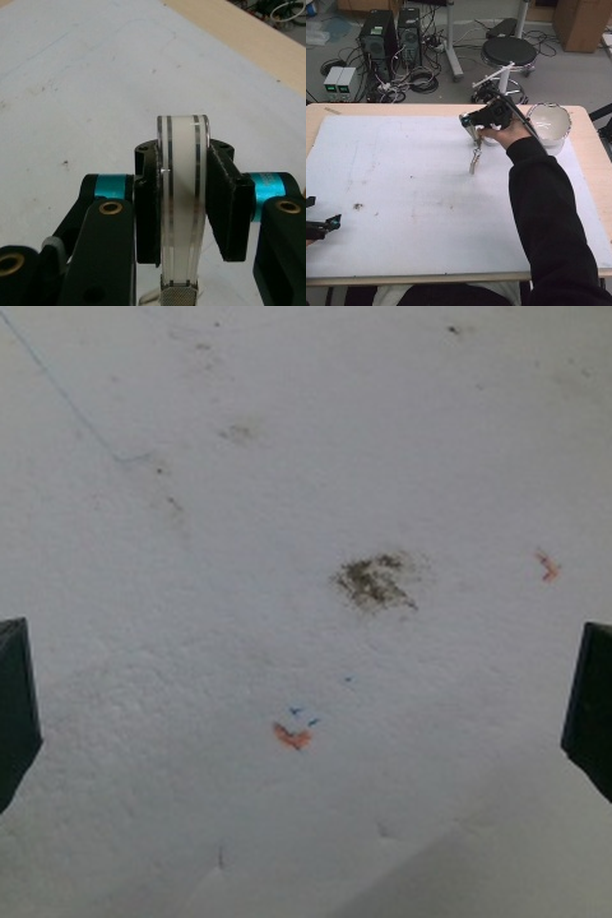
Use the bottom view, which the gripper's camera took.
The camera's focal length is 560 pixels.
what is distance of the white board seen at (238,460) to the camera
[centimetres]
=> 18.7 centimetres, roughly.
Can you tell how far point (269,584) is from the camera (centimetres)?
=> That's 15.8 centimetres.
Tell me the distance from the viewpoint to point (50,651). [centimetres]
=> Estimated at 13.4 centimetres.
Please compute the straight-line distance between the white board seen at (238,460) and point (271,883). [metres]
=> I'd say 0.131 metres.
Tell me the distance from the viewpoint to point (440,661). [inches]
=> It's about 6.0 inches away.
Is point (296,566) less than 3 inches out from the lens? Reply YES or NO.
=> NO
